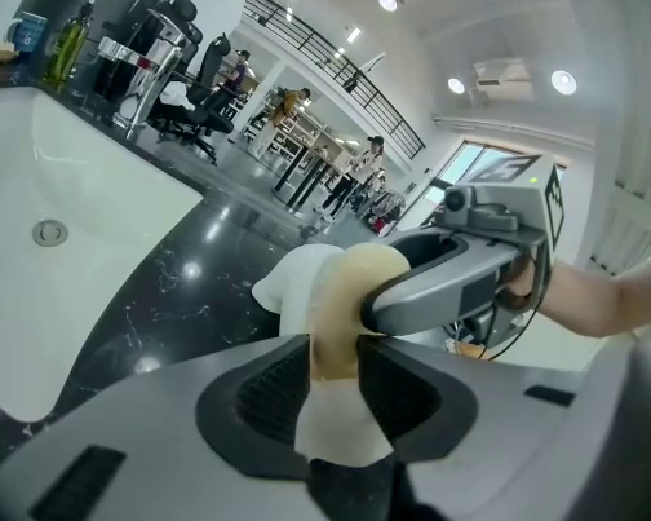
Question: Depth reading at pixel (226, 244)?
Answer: About 20.7 centimetres.

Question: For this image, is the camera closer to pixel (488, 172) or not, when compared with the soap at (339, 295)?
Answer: No.

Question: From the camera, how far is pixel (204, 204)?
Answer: About 23.4 centimetres.

